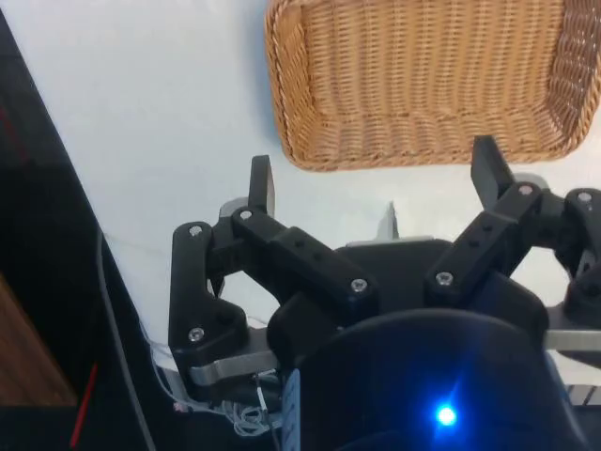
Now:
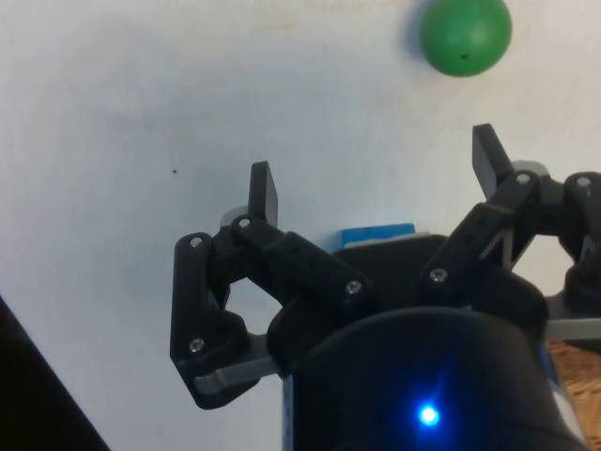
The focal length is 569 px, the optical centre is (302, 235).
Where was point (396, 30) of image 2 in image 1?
out of view
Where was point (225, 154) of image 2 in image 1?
out of view
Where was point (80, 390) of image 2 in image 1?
[18, 16]
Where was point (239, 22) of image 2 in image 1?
out of view
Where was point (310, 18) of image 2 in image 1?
out of view
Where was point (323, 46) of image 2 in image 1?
out of view
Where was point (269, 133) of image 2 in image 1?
out of view
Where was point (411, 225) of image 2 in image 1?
out of view
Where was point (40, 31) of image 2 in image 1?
out of view
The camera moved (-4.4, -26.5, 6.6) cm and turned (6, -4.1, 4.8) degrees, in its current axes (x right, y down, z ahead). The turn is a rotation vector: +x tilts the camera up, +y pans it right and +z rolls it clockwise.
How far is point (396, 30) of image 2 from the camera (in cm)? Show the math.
In image 1: out of view, so can't triangulate
Estimated depth: about 30.7 cm
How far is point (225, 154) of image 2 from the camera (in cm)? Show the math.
In image 1: out of view, so can't triangulate
Estimated depth: about 35.7 cm
